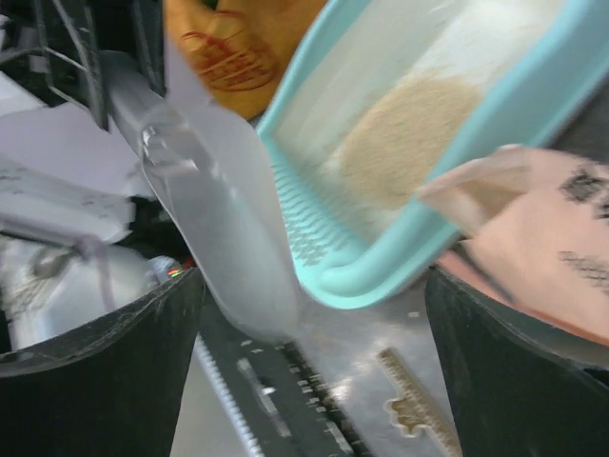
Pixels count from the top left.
**Question:** If someone looks at a mirrored copy of this photo, which side, left or right, should they search for the scoop at pixel (195, 143)?
**Answer:** right

**Question:** If the photo were mistakenly rotated 180 degrees and then flipped left-to-right, which side of centre would the scoop at pixel (195, 143) be on, right or left?
**Answer:** left

**Question:** Is the pixel column number of the litter box at pixel (538, 49) lower than that of the image's centre column?
**Answer:** no

